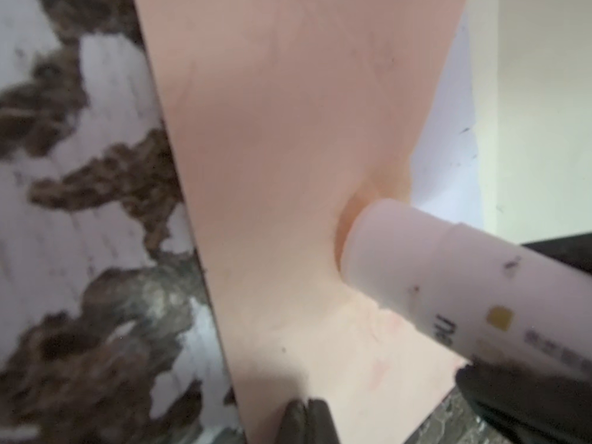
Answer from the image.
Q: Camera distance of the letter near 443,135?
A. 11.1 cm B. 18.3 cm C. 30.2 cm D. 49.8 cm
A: A.
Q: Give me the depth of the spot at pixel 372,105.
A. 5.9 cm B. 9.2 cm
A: B.
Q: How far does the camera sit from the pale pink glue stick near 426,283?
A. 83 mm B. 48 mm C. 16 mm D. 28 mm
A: A.
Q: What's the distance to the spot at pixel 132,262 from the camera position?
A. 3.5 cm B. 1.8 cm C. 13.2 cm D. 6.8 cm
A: D.
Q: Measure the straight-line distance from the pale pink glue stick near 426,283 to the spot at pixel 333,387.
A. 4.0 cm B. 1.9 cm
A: A.
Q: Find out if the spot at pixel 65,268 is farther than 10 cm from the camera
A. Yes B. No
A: B.
